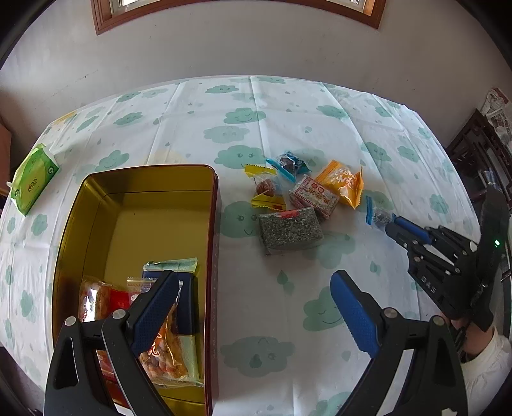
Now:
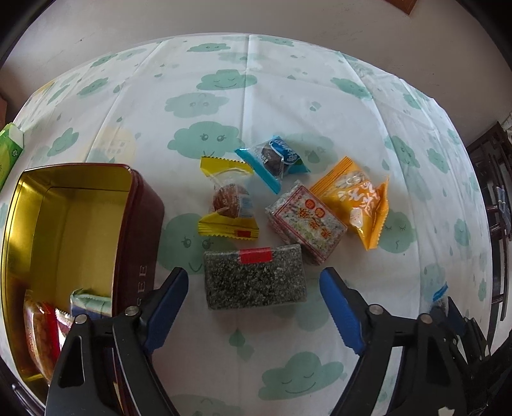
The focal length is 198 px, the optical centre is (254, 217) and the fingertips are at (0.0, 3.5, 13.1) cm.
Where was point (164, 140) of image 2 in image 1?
[211, 158]
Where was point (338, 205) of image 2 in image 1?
[331, 187]
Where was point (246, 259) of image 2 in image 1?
[284, 215]
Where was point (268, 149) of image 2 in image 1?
[285, 158]
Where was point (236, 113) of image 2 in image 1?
[257, 139]
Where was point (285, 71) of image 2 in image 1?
[283, 105]
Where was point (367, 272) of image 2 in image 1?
[358, 227]
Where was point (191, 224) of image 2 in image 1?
[242, 207]
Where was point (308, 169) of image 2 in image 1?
[309, 170]
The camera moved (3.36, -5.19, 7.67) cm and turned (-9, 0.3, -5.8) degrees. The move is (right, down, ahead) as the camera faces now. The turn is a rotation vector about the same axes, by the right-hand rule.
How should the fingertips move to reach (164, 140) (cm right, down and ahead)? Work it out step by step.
In image 1: (211, 158)
Lens distortion: too large to triangulate
Depth by eye ≈ 15.8 cm
Right of the camera ≈ -8.3 cm
Down from the camera ≈ -7.0 cm
From the fingertips = (right, down, depth) - fingertips = (-8.3, -7.0, 15.8) - (0.0, 3.5, 13.1) = (-8.3, -10.5, 2.7) cm
If I closed now, would that point be between the fingertips? no
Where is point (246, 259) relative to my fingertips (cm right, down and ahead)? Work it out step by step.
In image 1: (284, 215)
Lens distortion: small
Corrected for the turn = (284, 215) rotated by (9, -0.3, 5.8) degrees = (285, 187)
Disparity in y = 187 - 259 = -72 px
Pixels from centre = 187 - 217 = -30 px
Depth = (focal length * move down - pixels from centre * move ahead) / disparity = (198 * (-5.19) - (-30) * 7.67) / (-72) = (-1027.62 - (-230.1)) / (-72) = -797.52 / (-72) = 11.1 cm
Right of the camera = (x - centre x) * depth / focal length = (246 - 254) * 11.1 / 198 = -0.4 cm
Down from the camera = (y - centre y) * depth / focal length = (259 - 217) * 11.1 / 198 = 2.4 cm
From the fingertips = (right, down, depth) - fingertips = (-0.4, 2.4, 11.1) - (0.0, 3.5, 13.1) = (-0.4, -1.1, -2.0) cm
If I closed now, would that point be between the fingertips? maybe
